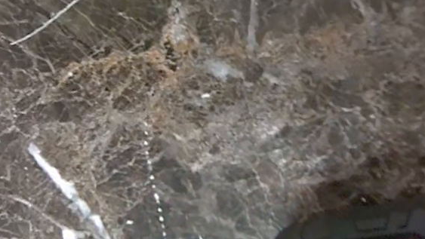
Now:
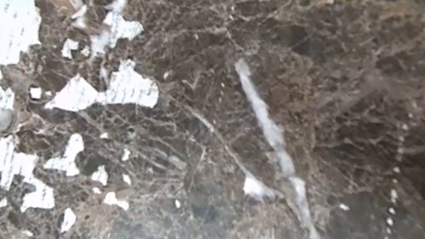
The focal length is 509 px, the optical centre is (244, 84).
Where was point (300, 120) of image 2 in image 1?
[81, 170]
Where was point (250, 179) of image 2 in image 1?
[65, 230]
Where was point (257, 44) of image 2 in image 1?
[37, 127]
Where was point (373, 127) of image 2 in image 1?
[126, 153]
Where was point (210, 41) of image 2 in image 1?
[8, 140]
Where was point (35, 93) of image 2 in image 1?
out of view
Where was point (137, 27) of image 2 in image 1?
out of view
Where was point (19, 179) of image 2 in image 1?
out of view
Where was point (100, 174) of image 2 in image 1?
out of view
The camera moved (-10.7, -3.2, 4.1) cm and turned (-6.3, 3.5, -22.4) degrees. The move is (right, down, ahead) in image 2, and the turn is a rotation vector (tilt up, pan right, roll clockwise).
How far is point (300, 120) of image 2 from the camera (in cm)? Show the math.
Match in image 1: (81, 170)
Lens distortion: small, but non-square pixels can throw off triangulation
Depth: about 17.5 cm
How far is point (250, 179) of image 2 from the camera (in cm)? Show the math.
Match in image 1: (65, 230)
Lens distortion: small, but non-square pixels can throw off triangulation
Depth: about 18.0 cm
